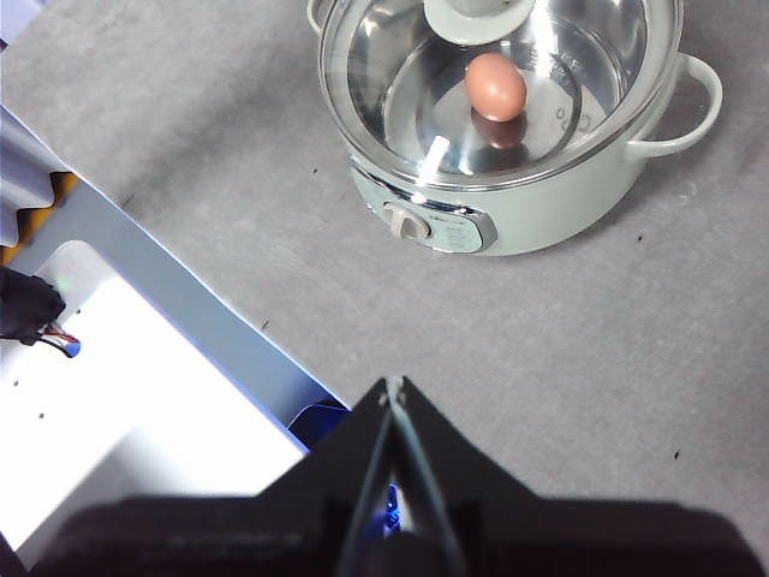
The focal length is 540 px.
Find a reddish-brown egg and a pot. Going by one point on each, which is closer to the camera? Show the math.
Reddish-brown egg: at (495, 84), depth ~ 42.2 cm
Pot: at (529, 210), depth ~ 36.2 cm
Compare the depths: 36.2 < 42.2
Closer to the camera: pot
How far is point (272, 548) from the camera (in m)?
0.05
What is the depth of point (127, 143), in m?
0.60
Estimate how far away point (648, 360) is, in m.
0.41
